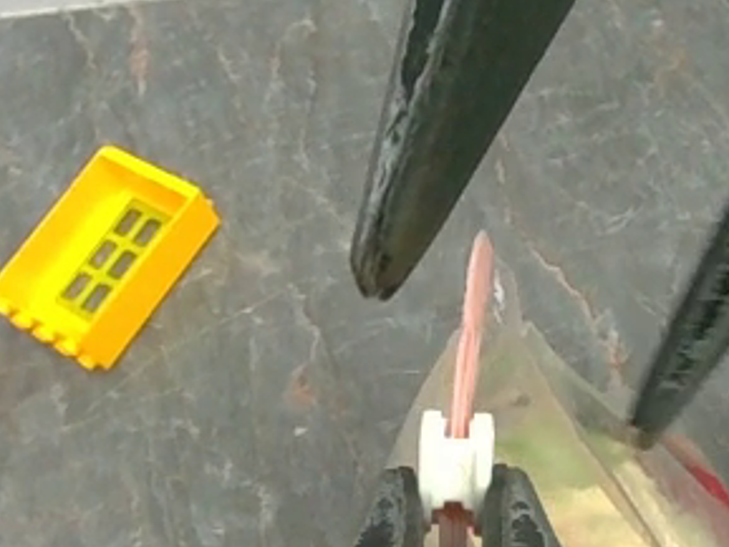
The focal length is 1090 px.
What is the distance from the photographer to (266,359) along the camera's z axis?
538 mm

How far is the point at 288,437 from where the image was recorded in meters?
0.515

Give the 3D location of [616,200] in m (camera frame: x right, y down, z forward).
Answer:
(0.125, -0.036, 0.533)

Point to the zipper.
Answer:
(470, 316)

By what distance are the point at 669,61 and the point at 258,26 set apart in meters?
0.235

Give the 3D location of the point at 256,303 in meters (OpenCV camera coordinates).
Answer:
(-0.053, 0.016, 0.555)

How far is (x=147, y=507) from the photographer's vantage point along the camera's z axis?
51.5 centimetres

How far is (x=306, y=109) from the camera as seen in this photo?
1.998ft

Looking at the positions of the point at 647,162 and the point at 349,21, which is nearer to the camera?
the point at 647,162

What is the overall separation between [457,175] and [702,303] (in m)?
0.041

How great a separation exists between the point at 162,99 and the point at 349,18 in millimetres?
115

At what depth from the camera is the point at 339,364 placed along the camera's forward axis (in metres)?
0.526

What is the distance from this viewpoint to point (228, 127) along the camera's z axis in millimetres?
616

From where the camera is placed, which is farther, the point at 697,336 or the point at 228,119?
the point at 228,119

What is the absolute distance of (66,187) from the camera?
622 millimetres

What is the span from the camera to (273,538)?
19.36 inches

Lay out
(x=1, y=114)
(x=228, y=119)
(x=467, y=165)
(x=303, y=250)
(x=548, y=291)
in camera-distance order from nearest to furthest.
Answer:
(x=467, y=165), (x=548, y=291), (x=303, y=250), (x=228, y=119), (x=1, y=114)

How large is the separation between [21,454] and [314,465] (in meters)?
0.150
